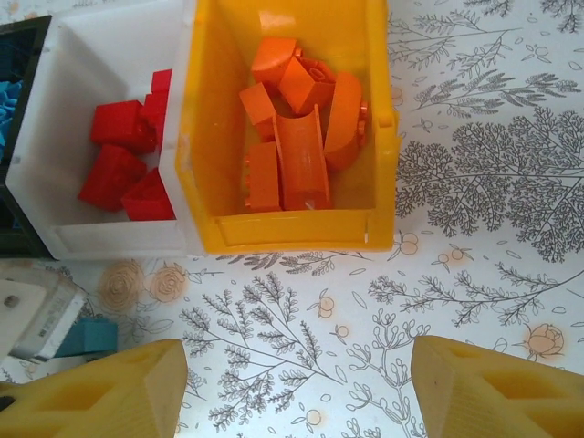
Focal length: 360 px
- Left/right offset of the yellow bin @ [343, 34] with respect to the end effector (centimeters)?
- right by 3.7 centimeters
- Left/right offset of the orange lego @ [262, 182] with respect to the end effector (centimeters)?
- left by 2.1 centimeters
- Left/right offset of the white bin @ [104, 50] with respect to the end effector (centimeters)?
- left by 15.4 centimeters
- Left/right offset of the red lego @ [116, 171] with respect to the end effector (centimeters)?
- left by 13.6 centimeters
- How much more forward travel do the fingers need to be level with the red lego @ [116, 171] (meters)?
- 0.192 meters
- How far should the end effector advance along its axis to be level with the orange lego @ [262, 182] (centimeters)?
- 15.5 centimeters
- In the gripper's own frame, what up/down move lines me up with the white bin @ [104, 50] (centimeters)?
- up by 7.4 centimeters
